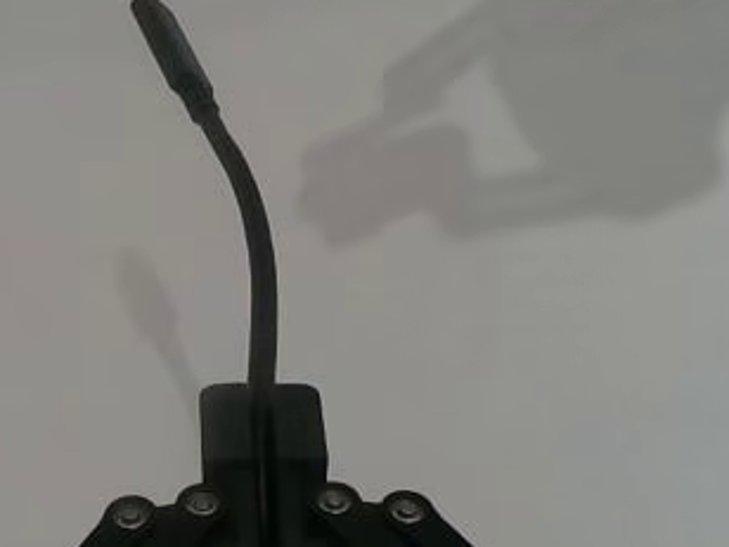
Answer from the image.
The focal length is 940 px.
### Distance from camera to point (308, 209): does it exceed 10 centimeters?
yes

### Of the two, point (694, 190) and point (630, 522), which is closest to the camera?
point (630, 522)

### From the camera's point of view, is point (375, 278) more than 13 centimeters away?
yes

